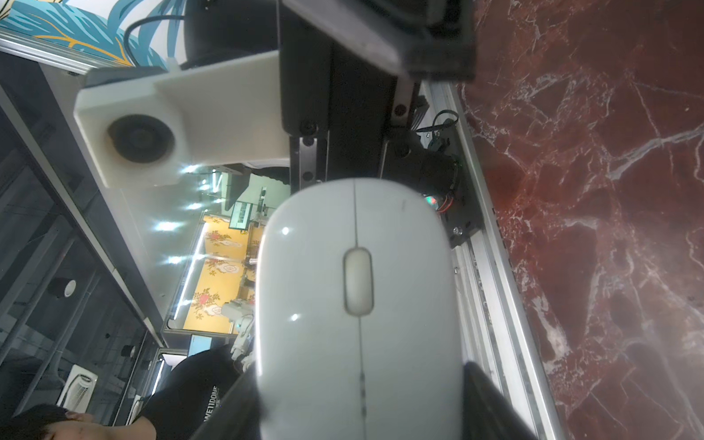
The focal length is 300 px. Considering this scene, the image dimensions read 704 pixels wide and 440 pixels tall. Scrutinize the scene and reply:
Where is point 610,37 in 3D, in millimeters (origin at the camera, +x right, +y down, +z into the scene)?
(237, -156, 258)

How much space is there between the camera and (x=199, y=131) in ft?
0.440

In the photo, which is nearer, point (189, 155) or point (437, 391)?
point (437, 391)

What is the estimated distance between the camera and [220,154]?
14.4 centimetres

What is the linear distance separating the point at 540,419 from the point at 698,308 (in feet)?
0.505

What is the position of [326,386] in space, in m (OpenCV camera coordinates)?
(-0.006, 0.036, 0.072)

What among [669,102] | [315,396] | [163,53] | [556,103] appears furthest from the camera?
[163,53]

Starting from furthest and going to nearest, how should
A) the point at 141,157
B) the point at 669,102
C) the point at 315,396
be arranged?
the point at 669,102, the point at 141,157, the point at 315,396

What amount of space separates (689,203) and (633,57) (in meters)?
0.125

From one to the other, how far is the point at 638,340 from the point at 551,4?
336mm

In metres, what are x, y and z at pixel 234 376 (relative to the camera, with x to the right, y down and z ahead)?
(-0.295, 0.364, 0.781)

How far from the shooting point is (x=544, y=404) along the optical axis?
27.0 cm

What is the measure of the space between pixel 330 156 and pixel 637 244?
241mm

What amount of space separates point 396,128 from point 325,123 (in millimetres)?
35

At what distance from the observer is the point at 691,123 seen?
0.646 feet

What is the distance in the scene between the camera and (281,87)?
12.1 cm

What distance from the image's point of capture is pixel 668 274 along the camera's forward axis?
0.199 metres

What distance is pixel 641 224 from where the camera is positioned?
0.217 metres

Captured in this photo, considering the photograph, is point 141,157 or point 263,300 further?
point 141,157

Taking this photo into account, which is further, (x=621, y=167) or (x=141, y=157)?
(x=621, y=167)

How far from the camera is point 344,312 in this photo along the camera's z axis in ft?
0.243

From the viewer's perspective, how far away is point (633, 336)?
21.4 cm
